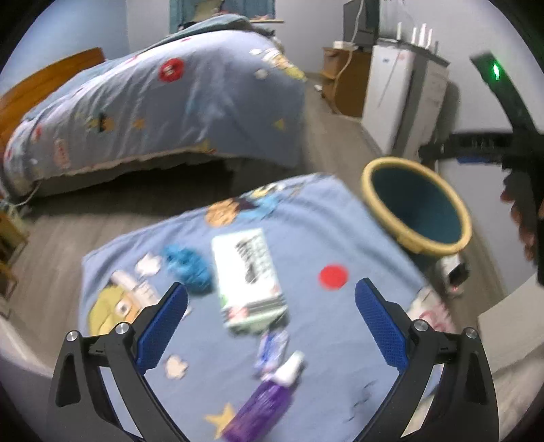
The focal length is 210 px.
Point [203, 190] nearer to the lens than point [237, 52]? Reply YES or NO. -> NO
How far is point [182, 342] to point [300, 207], in cm? -> 26.6cm
Answer this for the image: point [334, 241] closer to the camera than point [246, 368]? Reply YES or NO. -> NO
Distance of point [182, 342] from the lens, in cm? -> 21.1cm
I'd like the distance from the camera to point [181, 245]. In cm, please. -> 30.2cm
